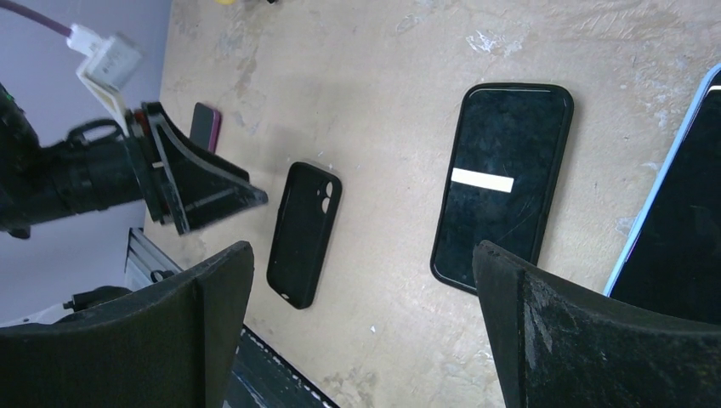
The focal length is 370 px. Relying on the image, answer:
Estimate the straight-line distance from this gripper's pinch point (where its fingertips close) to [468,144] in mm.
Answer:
158

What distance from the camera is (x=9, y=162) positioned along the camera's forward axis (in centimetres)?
25.6

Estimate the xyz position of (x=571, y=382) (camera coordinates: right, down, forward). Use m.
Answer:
(0.044, 0.037, 0.078)

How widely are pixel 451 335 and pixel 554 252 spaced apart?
0.10m

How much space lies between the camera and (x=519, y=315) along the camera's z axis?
0.342 ft

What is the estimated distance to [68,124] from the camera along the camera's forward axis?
2.017 ft

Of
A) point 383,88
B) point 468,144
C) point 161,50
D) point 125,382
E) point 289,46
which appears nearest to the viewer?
point 125,382

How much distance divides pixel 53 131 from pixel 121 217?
0.19m

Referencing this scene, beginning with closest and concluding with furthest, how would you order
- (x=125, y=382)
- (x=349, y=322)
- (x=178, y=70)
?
(x=125, y=382) < (x=349, y=322) < (x=178, y=70)

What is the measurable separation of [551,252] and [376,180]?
0.525ft

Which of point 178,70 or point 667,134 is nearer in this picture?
point 667,134

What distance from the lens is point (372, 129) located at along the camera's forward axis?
344 mm

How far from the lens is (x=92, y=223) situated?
691 millimetres

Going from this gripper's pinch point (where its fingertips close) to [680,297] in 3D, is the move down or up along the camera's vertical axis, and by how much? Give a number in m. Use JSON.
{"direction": "down", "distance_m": 0.030}

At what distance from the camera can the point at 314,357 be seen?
395mm

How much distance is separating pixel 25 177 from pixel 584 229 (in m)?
0.39

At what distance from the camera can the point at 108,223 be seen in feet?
2.34

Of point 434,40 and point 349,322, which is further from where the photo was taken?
point 349,322

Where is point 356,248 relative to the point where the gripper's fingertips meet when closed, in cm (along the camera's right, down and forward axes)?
(-0.9, 2.2, 20.7)

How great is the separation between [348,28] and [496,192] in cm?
22.8

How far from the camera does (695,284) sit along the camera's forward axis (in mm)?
188

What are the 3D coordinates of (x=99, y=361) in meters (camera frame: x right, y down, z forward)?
(-0.046, 0.026, 0.063)

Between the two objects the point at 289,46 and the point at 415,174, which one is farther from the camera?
the point at 289,46

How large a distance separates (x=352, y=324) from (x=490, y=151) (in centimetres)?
20.8

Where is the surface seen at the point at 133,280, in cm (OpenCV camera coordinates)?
(-47.3, 14.1, 73.9)

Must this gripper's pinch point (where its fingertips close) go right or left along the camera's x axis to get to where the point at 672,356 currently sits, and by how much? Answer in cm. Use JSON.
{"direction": "right", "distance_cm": 4.6}

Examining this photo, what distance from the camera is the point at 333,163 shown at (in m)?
0.38
